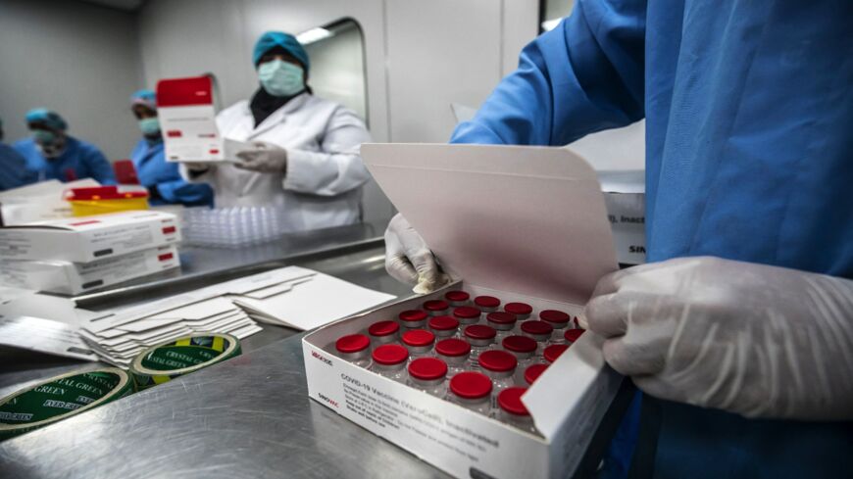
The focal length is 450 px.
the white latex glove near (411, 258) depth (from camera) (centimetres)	31.7
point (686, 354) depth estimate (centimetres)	19.5
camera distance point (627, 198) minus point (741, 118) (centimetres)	14.3
